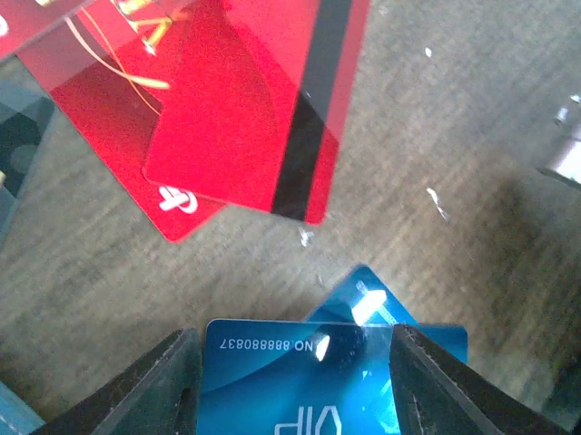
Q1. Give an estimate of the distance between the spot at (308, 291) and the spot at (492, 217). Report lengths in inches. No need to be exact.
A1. 3

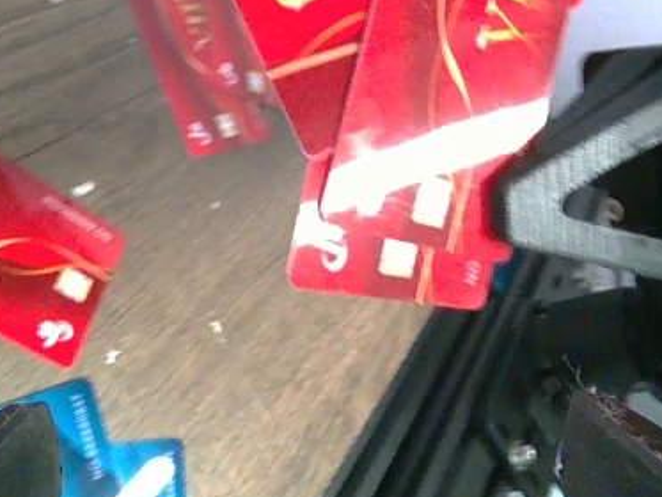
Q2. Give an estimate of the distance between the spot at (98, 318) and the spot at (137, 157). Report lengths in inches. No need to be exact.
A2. 3

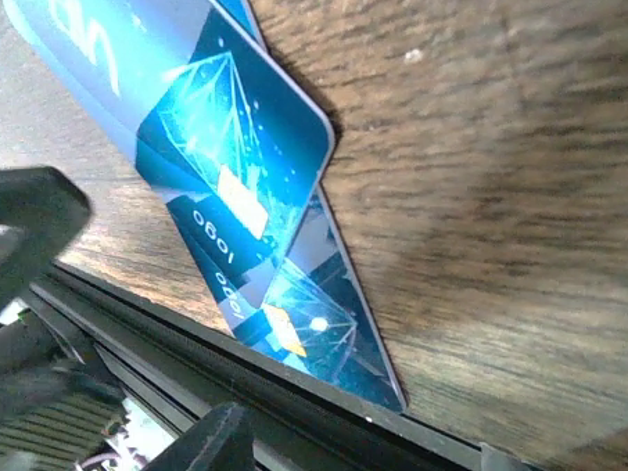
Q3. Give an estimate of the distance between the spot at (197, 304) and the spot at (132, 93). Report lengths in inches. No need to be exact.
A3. 2

